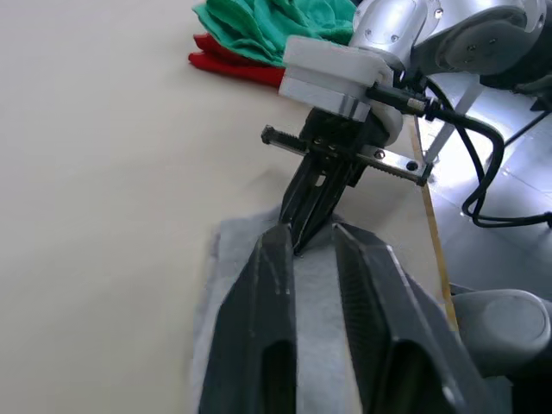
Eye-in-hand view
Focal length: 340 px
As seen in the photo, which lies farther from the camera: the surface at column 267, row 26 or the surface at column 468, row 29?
surface at column 267, row 26
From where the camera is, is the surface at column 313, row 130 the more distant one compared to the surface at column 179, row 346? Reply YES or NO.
YES
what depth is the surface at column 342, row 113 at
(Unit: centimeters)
15
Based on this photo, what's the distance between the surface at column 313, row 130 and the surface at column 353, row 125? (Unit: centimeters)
2
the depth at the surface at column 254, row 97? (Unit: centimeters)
31
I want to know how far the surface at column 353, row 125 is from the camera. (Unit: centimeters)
18
